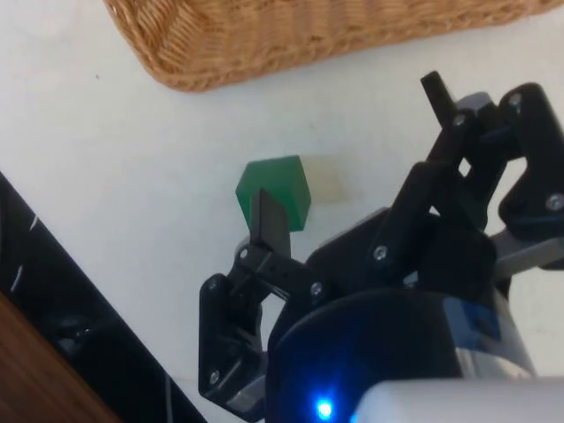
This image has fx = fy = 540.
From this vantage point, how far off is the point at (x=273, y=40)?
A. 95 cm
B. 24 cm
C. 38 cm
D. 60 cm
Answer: C
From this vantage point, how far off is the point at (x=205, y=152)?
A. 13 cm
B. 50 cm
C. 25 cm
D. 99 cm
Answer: B
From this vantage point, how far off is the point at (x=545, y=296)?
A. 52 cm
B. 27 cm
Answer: A
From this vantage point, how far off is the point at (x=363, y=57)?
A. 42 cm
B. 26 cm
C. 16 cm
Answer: A
